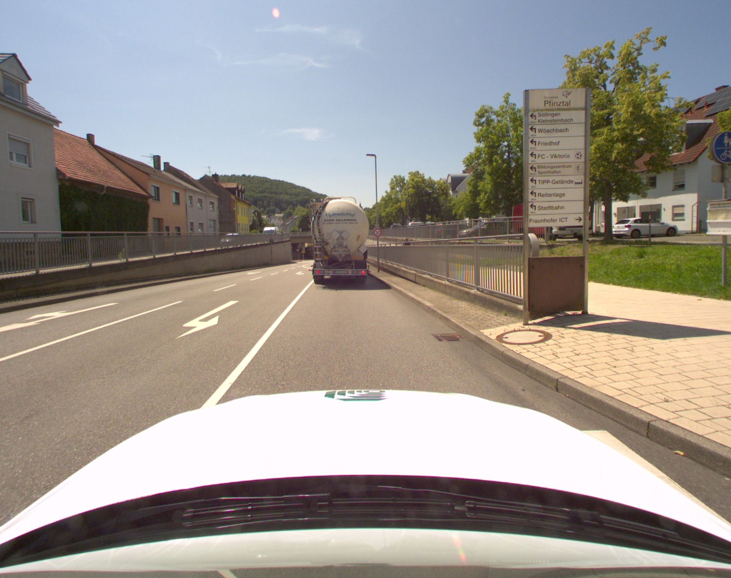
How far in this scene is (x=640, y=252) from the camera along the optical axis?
12.2 metres

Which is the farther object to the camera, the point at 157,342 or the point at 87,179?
the point at 87,179

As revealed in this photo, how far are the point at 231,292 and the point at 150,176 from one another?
24.2 meters

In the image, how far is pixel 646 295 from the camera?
769cm

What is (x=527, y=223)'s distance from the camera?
20.0ft

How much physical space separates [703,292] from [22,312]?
50.2ft

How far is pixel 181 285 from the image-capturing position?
1752 centimetres

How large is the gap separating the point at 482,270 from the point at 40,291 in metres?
13.3

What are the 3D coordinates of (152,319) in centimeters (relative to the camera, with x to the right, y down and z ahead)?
(-477, 66, 823)

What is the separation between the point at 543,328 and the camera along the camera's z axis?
5.91 m

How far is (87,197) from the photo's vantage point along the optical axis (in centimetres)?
2201

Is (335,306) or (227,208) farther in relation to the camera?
(227,208)

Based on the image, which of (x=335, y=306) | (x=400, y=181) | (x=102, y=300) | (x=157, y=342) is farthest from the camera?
(x=400, y=181)

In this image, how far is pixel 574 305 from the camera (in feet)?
20.5

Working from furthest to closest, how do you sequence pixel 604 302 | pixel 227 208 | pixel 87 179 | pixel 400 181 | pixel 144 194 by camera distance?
1. pixel 227 208
2. pixel 400 181
3. pixel 144 194
4. pixel 87 179
5. pixel 604 302

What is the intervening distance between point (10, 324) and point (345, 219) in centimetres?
1068

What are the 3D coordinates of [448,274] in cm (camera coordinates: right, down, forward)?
(250, -46, 1149)

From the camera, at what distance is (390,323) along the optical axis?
7.84 meters

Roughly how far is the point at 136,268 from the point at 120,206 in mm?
12710

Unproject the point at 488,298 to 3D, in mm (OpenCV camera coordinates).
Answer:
(2594, 173, 8106)

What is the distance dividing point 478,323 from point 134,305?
9251 millimetres

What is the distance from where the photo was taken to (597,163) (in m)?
13.9

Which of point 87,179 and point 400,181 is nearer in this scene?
point 87,179
